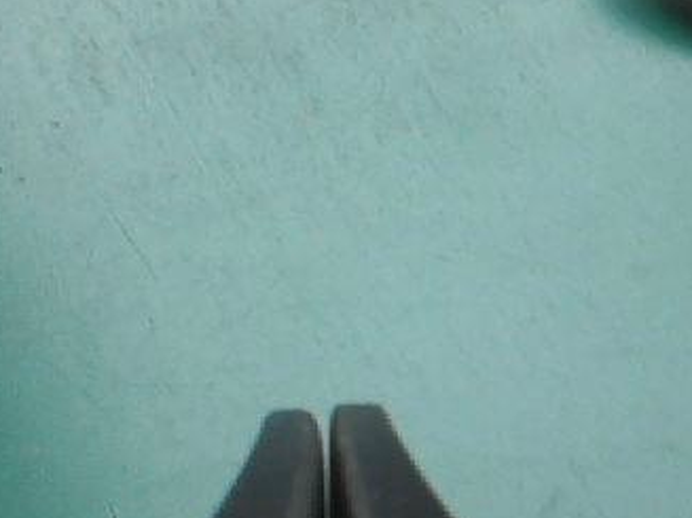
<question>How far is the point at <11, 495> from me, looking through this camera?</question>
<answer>35.5 cm</answer>
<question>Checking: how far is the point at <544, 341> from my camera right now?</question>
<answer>39.1 cm</answer>
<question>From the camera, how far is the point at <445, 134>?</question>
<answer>43.5 cm</answer>
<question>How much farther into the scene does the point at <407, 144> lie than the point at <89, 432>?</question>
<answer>6.5 cm</answer>
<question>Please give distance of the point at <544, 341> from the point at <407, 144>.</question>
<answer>10.0 cm</answer>
